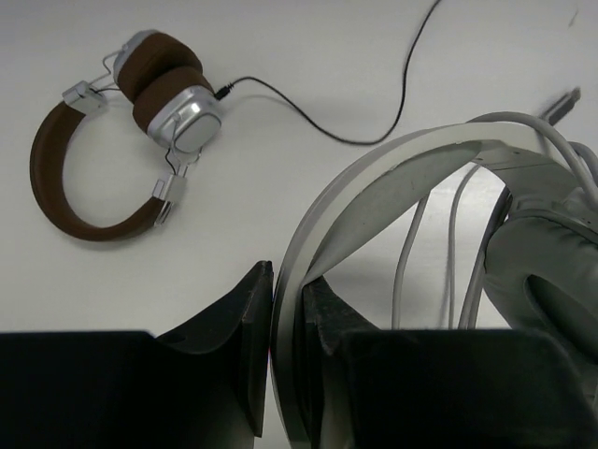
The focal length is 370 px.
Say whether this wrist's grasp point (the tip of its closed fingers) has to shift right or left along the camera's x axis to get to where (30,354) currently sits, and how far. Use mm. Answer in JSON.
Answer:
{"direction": "left", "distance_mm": 19}

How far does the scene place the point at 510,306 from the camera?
161 millimetres

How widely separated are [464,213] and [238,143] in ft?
0.760

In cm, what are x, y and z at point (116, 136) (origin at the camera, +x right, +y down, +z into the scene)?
(-19.3, -9.7, 37.8)

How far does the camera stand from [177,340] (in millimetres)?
73

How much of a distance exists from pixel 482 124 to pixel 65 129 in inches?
15.39

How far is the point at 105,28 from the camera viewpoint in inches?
15.62

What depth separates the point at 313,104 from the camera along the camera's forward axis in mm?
371

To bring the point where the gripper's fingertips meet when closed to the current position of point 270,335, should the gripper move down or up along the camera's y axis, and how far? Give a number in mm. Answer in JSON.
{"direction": "down", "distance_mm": 19}

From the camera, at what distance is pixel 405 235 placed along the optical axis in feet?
1.141

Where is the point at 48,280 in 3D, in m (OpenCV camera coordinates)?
(-0.256, 0.051, 0.366)

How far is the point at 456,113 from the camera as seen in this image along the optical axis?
1.180 ft

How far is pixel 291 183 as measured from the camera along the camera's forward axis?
0.362 m

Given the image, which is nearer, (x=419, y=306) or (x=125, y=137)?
(x=419, y=306)

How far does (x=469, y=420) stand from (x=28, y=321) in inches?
17.54

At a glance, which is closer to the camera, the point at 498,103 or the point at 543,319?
the point at 543,319

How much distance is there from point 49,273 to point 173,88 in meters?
0.227

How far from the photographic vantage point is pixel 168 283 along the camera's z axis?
35.7cm

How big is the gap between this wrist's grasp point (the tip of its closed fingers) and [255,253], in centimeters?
20.9

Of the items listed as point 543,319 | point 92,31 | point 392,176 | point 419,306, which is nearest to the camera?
point 392,176

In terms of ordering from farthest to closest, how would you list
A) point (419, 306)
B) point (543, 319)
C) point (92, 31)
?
1. point (92, 31)
2. point (419, 306)
3. point (543, 319)

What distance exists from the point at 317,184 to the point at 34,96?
0.322 meters

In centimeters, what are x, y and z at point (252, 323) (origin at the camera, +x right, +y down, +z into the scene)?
(-1.1, 2.2, 8.6)

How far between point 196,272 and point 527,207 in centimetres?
28.8

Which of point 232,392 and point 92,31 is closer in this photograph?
point 232,392

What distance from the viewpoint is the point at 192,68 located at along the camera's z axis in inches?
12.69

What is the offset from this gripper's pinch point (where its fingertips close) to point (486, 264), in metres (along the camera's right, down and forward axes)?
(0.090, 0.000, 0.017)
